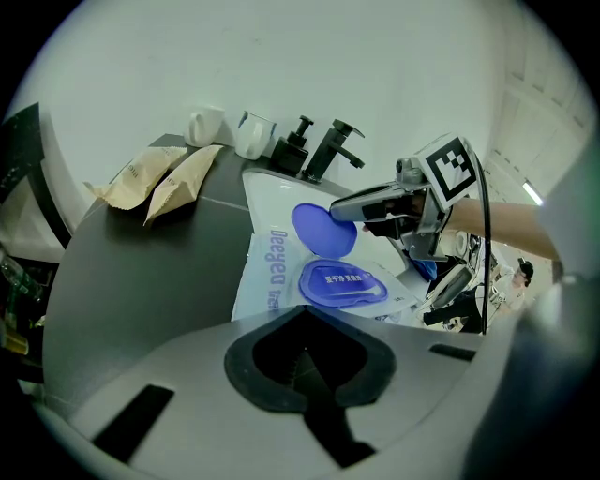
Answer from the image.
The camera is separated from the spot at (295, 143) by 28.9 centimetres.
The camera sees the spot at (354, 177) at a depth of 48.4 centimetres.
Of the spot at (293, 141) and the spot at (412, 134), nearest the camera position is the spot at (293, 141).
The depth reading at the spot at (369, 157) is 43.2 centimetres.
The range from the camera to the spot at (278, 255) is 12.5 centimetres.
